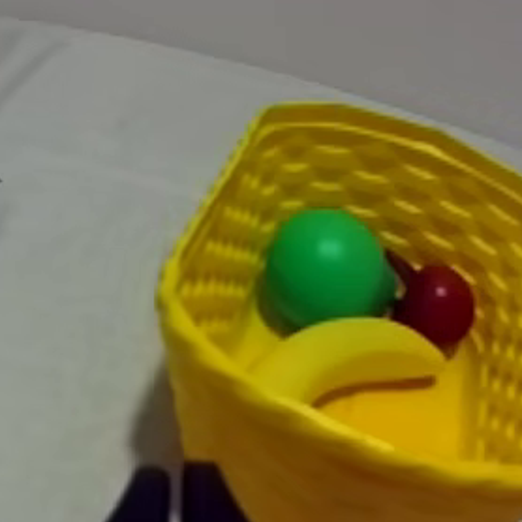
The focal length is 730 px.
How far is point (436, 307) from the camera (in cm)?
37.3
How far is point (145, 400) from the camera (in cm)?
34.5
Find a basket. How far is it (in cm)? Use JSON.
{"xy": [370, 506], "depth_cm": 23.5}
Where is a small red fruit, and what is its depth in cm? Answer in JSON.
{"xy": [436, 305], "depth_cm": 37.3}
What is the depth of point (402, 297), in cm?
38.3
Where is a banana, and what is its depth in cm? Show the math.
Pixel: (348, 352)
Edges: (339, 320), (353, 386)
Span in the image = √((353 − 339)² + (386 − 320)²) = 67 px
Physical span ≈ 3.3 cm
Depth = focal length × physical span / span in the image = 730 × 3.3 / 67 = 36.0 cm
